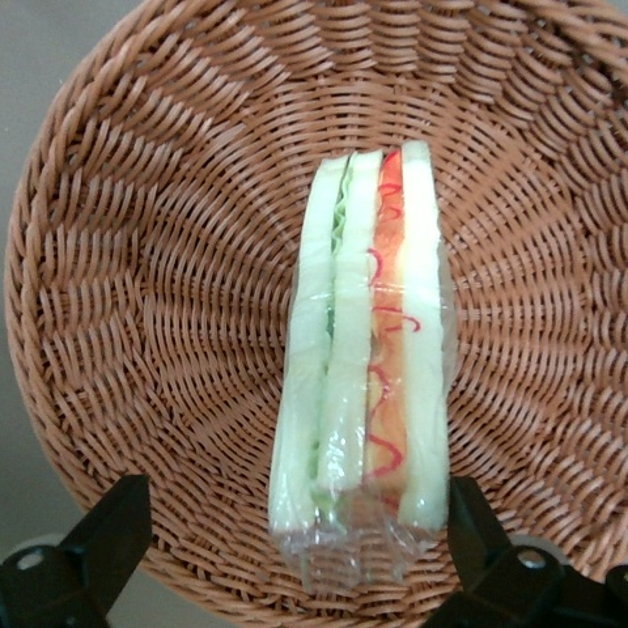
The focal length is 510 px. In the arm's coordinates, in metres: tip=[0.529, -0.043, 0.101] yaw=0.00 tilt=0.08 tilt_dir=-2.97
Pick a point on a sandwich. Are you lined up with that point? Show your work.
Sandwich: pixel (364, 394)
Going straight down, the gripper lands at: (303, 483)
Offset right in the image: about 0.020 m
Offset up in the image: about 0.033 m
Image right, in the arm's axes = (cos(yaw), sin(yaw)) = (cos(0.00), sin(0.00)) = (1.000, 0.000)
Image up, in the arm's axes = (-sin(yaw), cos(yaw)) = (0.000, 1.000)
Move = offset right * image right + offset up * image up = 0.020 * (1.000, 0.000) + 0.033 * (0.000, 1.000) = (0.020, 0.033) m
Target = tip + move = (0.529, -0.043) + (0.020, 0.033) = (0.549, -0.010) m
Length of the move = sqrt(0.020^2 + 0.033^2) = 0.039 m
Lined up (within 0.02 m)? 0.039 >= 0.02, so no
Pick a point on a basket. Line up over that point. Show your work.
Basket: pixel (130, 262)
Going straight down, the gripper lands at: (303, 483)
Offset right in the image: about -0.097 m
Offset up in the image: about 0.066 m
Image right, in the arm's axes = (cos(yaw), sin(yaw)) = (cos(0.00), sin(0.00)) = (1.000, 0.000)
Image up, in the arm's axes = (-sin(yaw), cos(yaw)) = (0.000, 1.000)
Move = offset right * image right + offset up * image up = -0.097 * (1.000, 0.000) + 0.066 * (0.000, 1.000) = (-0.097, 0.066) m
Target = tip + move = (0.529, -0.043) + (-0.097, 0.066) = (0.432, 0.023) m
Length of the move = sqrt((-0.097)^2 + 0.066^2) = 0.117 m
Lined up before the move (within 0.02 m)? 0.117 >= 0.02, so no
